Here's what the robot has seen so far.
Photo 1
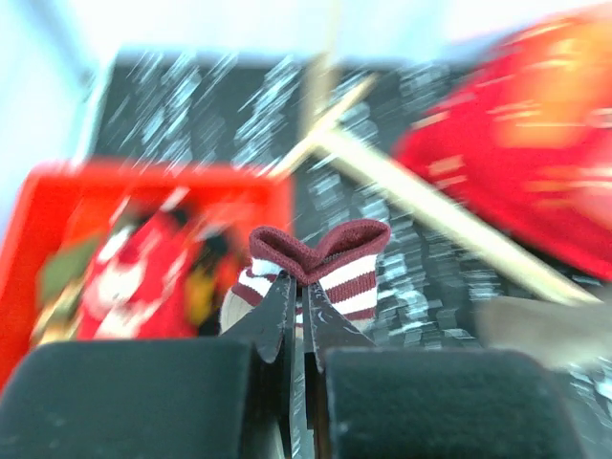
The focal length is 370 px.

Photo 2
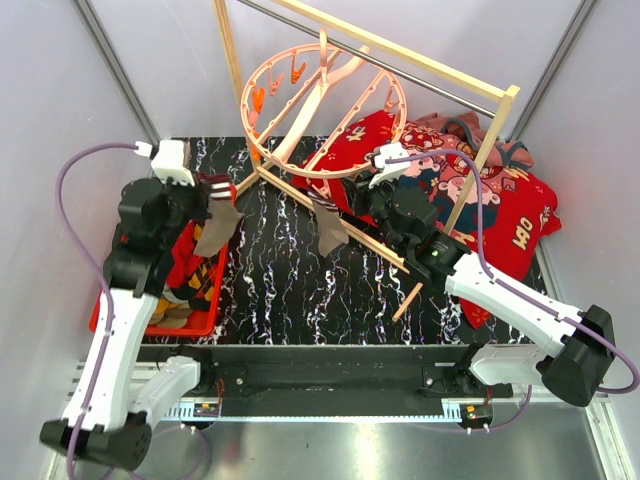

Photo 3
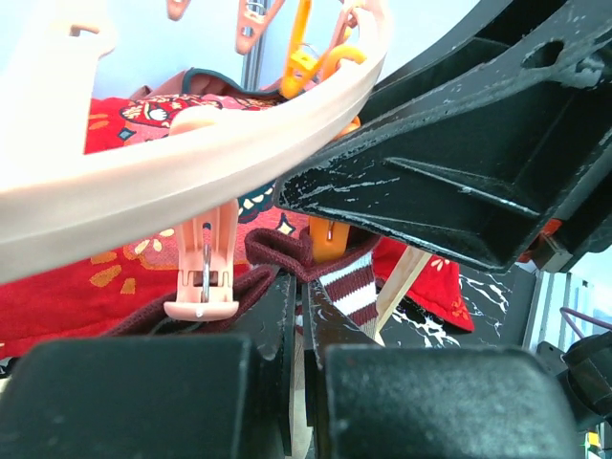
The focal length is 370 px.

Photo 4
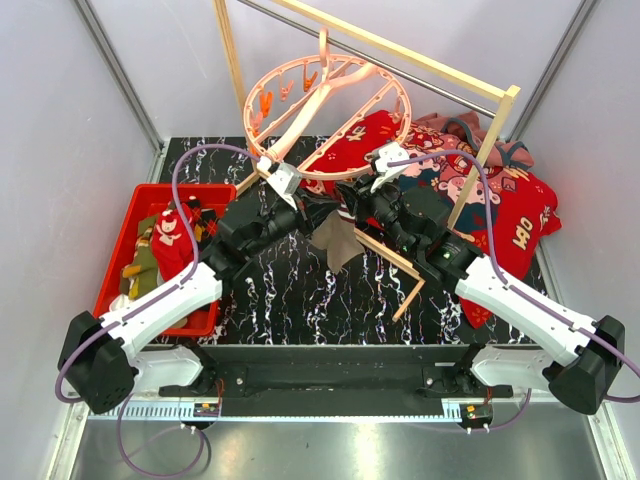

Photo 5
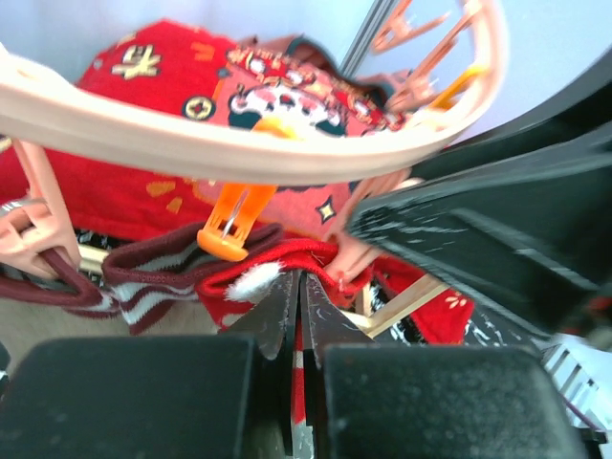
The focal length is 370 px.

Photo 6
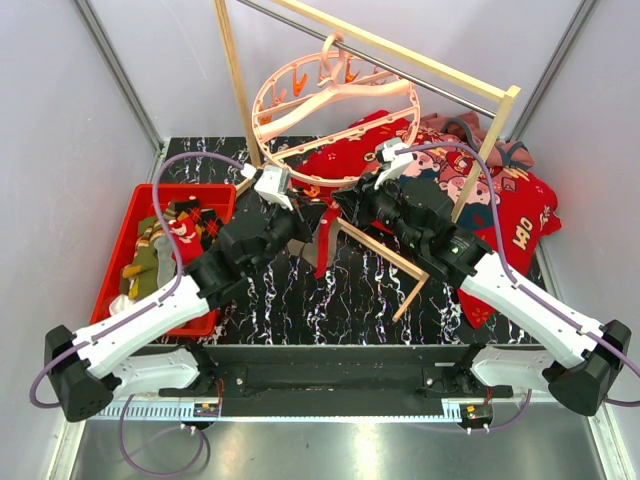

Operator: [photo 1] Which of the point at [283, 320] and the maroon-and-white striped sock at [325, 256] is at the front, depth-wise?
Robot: point at [283, 320]
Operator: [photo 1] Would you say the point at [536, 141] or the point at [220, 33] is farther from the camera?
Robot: point at [220, 33]
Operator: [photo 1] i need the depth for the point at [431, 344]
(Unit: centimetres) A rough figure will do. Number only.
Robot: 45
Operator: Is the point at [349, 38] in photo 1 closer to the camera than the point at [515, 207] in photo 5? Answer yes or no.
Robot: no
